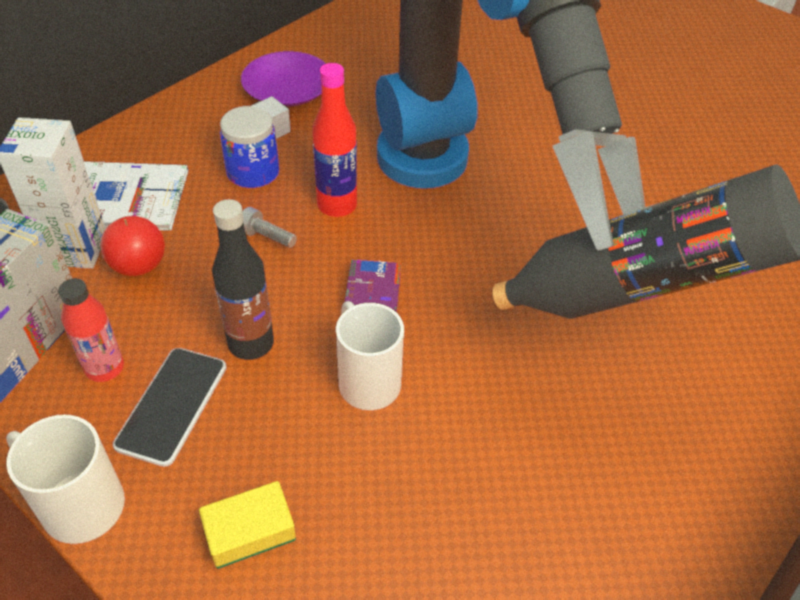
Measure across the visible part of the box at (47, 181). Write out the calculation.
Actual span: about 20.6 cm
Endpoints: (27, 119), (76, 266)
Apparent span = sqrt((76 - 27)^2 + (266 - 119)^2) = 155 px
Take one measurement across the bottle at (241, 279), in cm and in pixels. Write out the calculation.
Actual span: about 5.7 cm
Endpoints: (214, 284), (264, 275)
Apparent span = sqrt((264 - 214)^2 + (284 - 275)^2) = 51 px
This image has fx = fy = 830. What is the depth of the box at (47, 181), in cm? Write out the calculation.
Distance = focal length * actual span / apparent span = 830 * 20.6 / 155 = 110.3 cm
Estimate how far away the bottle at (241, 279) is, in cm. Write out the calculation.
Distance = focal length * actual span / apparent span = 830 * 5.7 / 51 = 92.8 cm
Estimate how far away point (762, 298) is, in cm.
113.7
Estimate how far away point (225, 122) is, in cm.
119.8
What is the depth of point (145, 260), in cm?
109.0
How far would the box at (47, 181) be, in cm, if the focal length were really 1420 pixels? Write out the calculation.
Distance = focal length * actual span / apparent span = 1420 * 20.6 / 155 = 188.7 cm
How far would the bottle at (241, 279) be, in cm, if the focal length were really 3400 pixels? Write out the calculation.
Distance = focal length * actual span / apparent span = 3400 * 5.7 / 51 = 380.0 cm
